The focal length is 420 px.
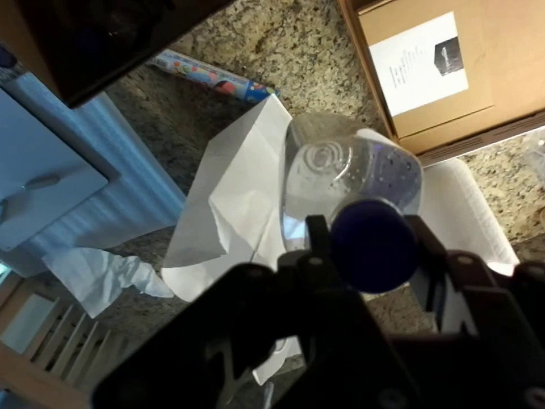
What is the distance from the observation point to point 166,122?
641mm

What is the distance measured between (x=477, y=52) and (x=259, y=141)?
14.77 inches

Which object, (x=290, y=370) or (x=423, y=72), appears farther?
(x=290, y=370)

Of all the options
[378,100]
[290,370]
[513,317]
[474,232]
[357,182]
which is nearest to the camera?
[513,317]

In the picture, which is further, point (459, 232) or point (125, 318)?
point (125, 318)

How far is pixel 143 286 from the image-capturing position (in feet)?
2.700

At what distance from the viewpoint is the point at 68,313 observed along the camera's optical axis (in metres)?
1.144

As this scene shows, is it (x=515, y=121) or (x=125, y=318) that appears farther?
(x=125, y=318)

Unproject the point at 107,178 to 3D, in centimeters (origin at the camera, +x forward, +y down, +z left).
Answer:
(68.9, -4.2, 26.7)

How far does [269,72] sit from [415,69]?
23.5 cm

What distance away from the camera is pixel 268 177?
1.650 feet

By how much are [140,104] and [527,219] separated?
31.00 inches

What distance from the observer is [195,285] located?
18.10 inches

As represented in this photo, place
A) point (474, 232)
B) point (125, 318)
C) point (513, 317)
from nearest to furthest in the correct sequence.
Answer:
point (513, 317)
point (474, 232)
point (125, 318)

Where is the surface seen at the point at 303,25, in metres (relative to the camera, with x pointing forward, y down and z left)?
(0.644, -0.278, -0.048)

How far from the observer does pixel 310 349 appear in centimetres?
10.8

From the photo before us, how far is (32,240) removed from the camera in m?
0.792

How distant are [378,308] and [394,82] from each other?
23.07 inches

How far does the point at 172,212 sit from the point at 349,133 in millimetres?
566

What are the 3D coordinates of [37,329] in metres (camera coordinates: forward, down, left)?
(1.057, 0.309, 0.578)

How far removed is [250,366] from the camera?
11.8cm

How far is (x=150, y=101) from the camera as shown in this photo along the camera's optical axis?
626 mm

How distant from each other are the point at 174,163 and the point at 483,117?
534 mm
